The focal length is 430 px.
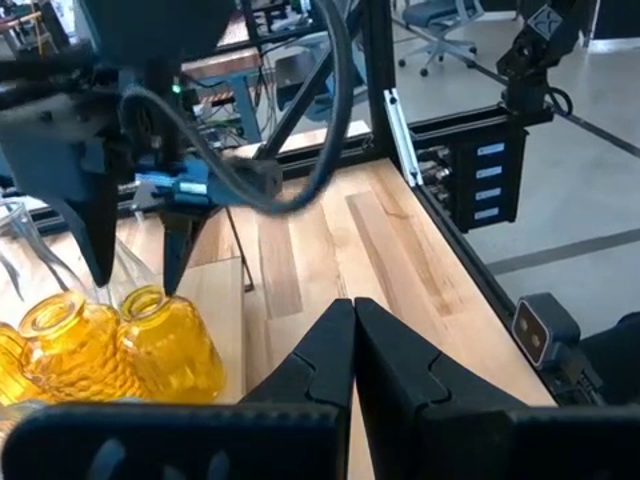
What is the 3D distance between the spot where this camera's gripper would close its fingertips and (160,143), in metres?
0.187

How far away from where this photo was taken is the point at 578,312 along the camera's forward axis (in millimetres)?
1454

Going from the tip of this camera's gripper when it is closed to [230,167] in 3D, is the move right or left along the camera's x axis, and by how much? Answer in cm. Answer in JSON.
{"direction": "left", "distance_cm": 5.9}

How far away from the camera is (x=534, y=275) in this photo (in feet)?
5.340

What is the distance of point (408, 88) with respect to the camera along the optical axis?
133.57 inches

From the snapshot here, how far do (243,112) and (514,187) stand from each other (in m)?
1.288

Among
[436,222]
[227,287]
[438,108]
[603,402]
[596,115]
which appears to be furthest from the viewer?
[438,108]

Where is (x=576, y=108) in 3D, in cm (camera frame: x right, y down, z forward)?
(162.3, -83.1, 272.5)

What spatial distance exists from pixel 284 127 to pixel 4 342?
46.8 cm

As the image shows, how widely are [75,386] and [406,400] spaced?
1.024ft

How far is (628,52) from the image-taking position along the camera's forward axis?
11.073 ft

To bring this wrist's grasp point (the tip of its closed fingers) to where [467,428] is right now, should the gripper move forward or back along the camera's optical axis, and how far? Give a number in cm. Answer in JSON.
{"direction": "back", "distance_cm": 6.3}

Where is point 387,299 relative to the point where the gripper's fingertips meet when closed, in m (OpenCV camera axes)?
(0.062, 0.043, 0.350)

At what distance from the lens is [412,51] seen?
391.9cm

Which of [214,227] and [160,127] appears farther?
[214,227]

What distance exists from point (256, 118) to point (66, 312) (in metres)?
1.660

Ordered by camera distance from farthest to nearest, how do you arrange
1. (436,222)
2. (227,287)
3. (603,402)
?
(436,222) → (227,287) → (603,402)

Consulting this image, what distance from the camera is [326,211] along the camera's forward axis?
2.023 ft

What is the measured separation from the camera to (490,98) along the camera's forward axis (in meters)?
2.986

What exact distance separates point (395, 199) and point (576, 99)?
2886 mm

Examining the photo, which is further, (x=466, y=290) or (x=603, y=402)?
(x=466, y=290)

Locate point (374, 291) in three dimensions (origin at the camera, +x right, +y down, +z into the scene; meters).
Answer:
(0.059, 0.056, 0.472)

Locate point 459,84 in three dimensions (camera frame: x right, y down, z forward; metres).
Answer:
(1.060, -1.182, 3.290)

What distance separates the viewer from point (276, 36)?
1783 mm

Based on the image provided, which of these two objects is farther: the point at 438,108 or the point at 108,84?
the point at 438,108

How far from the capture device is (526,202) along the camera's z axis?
79.44 inches

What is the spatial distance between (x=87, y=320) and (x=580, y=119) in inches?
118.13
